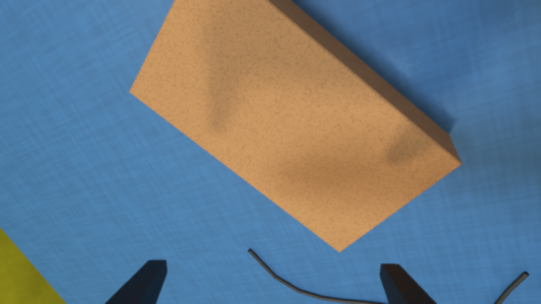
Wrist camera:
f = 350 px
To grasp the spot at pixel (x=93, y=84), the jaws have to slide left.
To grasp the spot at pixel (x=74, y=139), the jaws have to slide left.
To grasp the spot at pixel (x=202, y=292), the jaws have to slide left.
For a straight-on approach to the box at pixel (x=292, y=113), shift the end effector 1cm to the right and 5cm up.
